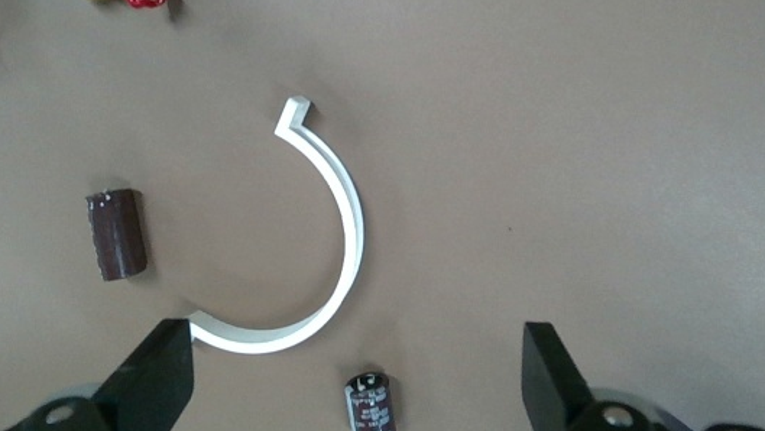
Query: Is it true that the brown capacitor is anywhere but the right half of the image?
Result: Yes.
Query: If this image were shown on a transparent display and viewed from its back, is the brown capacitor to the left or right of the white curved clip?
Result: Right.
